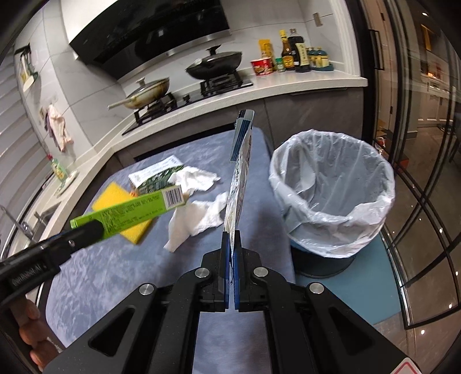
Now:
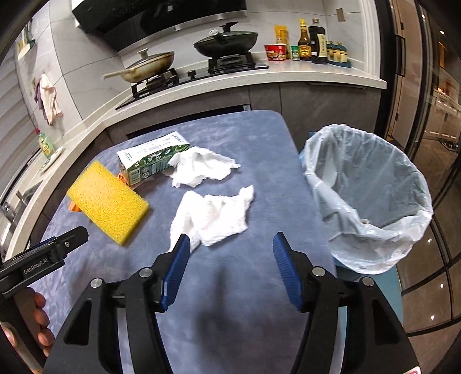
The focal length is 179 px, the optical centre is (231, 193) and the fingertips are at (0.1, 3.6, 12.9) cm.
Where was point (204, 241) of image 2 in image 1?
[191, 232]
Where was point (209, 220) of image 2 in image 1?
[194, 218]
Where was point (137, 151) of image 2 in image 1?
[143, 173]
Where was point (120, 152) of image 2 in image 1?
[130, 175]
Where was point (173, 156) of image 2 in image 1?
[171, 175]
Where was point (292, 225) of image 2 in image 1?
[255, 219]
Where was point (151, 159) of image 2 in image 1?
[155, 179]
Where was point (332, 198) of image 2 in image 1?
[288, 195]
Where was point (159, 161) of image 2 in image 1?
[161, 180]
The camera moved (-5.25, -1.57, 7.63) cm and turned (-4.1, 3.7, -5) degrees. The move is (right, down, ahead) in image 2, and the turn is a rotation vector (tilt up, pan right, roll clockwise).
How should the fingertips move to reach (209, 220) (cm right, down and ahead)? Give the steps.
Match in image 1: (194, 218)
Lens distortion: too large to triangulate
Depth by eye: about 19.3 cm
Right of the camera = (x - centre x) * depth / focal length = (209 - 231) * 19.3 / 179 = -2.4 cm
Down from the camera = (y - centre y) * depth / focal length = (220 - 193) * 19.3 / 179 = 2.9 cm
From the fingertips = (right, down, depth) - fingertips = (-2.4, 2.9, 19.3) - (0.1, 3.6, 12.9) = (-2.5, -0.7, 6.4) cm
Between the fingers? no
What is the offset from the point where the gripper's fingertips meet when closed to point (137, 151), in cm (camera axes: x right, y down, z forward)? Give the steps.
Match in image 1: (143, 173)
Lens distortion: too large to triangulate
Depth by eye: about 24.4 cm
Right of the camera: about -14.5 cm
Down from the camera: about -6.6 cm
From the fingertips = (right, down, depth) - fingertips = (-14.5, -6.6, 24.4) - (0.1, 3.6, 12.9) = (-14.6, -10.2, 11.5) cm
Between the fingers? no
